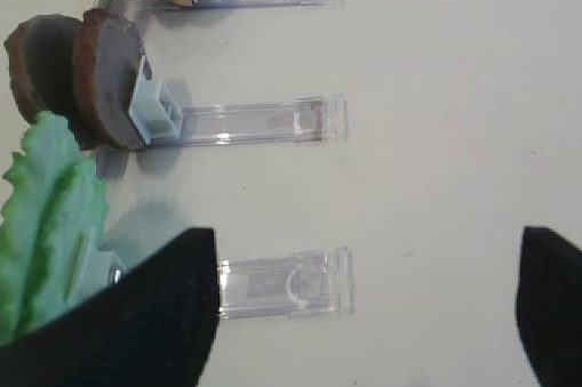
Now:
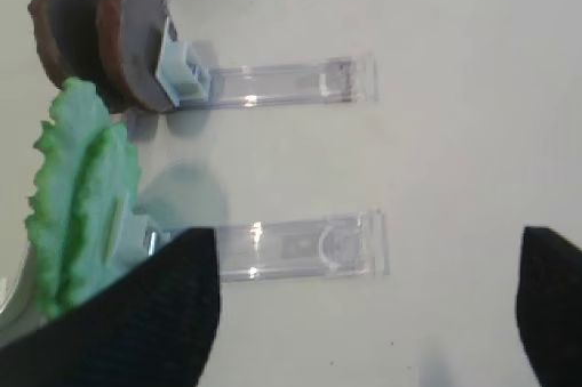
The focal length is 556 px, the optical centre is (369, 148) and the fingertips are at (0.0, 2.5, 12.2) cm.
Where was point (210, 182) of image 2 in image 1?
[178, 219]
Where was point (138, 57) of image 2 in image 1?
[112, 94]
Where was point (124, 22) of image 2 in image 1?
[99, 59]
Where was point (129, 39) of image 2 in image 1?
[104, 76]
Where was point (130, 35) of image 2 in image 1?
[105, 72]
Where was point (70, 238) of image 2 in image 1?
[33, 271]
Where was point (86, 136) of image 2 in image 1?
[55, 168]
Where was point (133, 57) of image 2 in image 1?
[106, 94]
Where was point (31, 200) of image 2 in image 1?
out of view
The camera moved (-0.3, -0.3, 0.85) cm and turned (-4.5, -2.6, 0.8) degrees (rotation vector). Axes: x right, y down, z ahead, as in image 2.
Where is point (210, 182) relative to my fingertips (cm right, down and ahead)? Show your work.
Same point in image 1: (178, 219)
Lens distortion: small
Corrected for the turn = (178, 219) rotated by (4.5, 2.6, -0.8) degrees = (208, 177)
Shift in y = 177 − 182 = -5 px, too small to triangulate
Depth by eye ≈ 35.8 cm
Right of the camera = (x − centre x) × depth ÷ focal length = (210 − 369) × 35.8 ÷ 556 = -10.2 cm
Down from the camera = (y − centre y) × depth ÷ focal length = (182 − 148) × 35.8 ÷ 556 = 2.2 cm
Offset = (right, down, depth) − fingertips = (-10.2, 2.2, 35.8) − (0.0, 2.5, 12.2) = (-10.2, -0.3, 23.6) cm
Would the fingertips close on that exact spot? no
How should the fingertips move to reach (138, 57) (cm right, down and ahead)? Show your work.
Same point in image 1: (112, 94)
Lens distortion: small
Corrected for the turn = (112, 94) rotated by (4.5, 2.6, -0.8) degrees = (139, 54)
Shift in y = 54 − 57 = -3 px, too small to triangulate
Depth by eye ≈ 33.4 cm
Right of the camera ≈ -13.7 cm
Down from the camera ≈ -5.4 cm
Offset = (right, down, depth) − fingertips = (-13.7, -5.4, 33.4) − (0.0, 2.5, 12.2) = (-13.7, -7.9, 21.2) cm
Would the fingertips close on that exact spot? no
